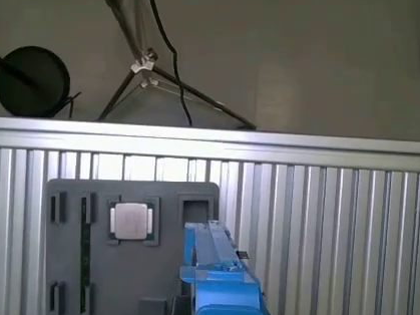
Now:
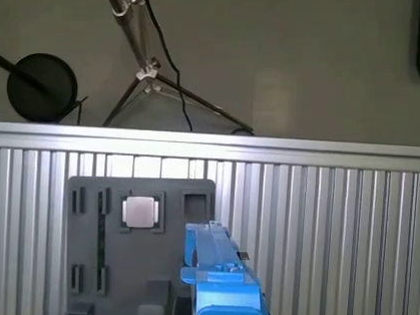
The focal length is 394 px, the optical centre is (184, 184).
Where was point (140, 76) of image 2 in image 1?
[136, 69]
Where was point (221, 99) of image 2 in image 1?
[222, 95]
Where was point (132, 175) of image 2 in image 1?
[122, 177]
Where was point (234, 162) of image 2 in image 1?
[241, 162]
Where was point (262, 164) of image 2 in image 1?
[273, 164]
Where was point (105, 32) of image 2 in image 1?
[99, 24]
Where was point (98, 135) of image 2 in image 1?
[82, 131]
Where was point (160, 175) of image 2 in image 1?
[155, 177]
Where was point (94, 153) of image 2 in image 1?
[78, 152]
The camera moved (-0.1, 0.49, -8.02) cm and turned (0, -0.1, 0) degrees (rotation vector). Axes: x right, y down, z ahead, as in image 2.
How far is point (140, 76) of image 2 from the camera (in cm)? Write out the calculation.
In image 1: (136, 69)
Lens distortion: small
Without the rotation = (136, 69) rotated by (0, 0.1, 0) degrees = (137, 69)
Parallax in y = 69 − 76 = -7 px, too small to triangulate
Estimated depth ≈ 100.9 cm
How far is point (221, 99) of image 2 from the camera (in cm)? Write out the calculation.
In image 1: (222, 95)
Lens distortion: small
Without the rotation = (222, 95) rotated by (0, 0.1, 0) degrees = (223, 95)
Parallax in y = 95 − 99 = -4 px, too small to triangulate
Estimated depth ≈ 136.4 cm
